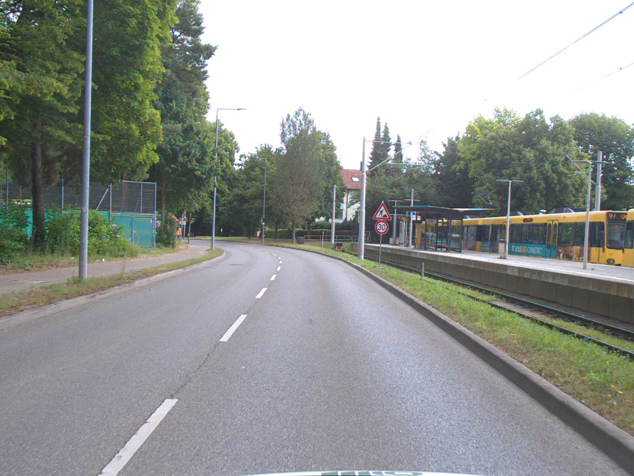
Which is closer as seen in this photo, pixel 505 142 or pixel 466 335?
pixel 466 335

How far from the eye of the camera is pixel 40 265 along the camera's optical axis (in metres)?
20.7

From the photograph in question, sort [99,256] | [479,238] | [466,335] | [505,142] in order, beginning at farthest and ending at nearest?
[505,142] → [479,238] → [99,256] → [466,335]

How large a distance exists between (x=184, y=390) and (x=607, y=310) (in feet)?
50.8

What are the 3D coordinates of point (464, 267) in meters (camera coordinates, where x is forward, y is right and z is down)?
(32.87, 7.61, 1.47)

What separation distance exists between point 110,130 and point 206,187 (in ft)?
70.9

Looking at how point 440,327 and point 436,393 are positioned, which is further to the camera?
point 440,327

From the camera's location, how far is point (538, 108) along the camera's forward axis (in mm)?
65654

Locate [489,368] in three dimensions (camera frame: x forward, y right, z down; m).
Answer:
(7.25, 1.97, 1.42)

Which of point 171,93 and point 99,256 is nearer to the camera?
point 99,256

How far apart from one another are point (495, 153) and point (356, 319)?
57.4 metres

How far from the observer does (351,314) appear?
12.1 meters

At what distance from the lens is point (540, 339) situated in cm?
796

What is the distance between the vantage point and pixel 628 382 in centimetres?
601

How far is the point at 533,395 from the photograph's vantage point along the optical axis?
6.10m

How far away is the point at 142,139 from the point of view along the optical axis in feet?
71.8

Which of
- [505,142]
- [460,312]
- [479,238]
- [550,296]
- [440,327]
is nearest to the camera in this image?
[440,327]

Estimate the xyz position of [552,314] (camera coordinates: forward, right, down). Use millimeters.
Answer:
(17333, 6467, 1988)

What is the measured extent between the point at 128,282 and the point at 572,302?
13730 mm

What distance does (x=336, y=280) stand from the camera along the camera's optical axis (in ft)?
68.3

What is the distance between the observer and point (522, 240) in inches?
1577

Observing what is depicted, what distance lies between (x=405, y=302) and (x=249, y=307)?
352cm

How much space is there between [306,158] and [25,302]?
5808cm
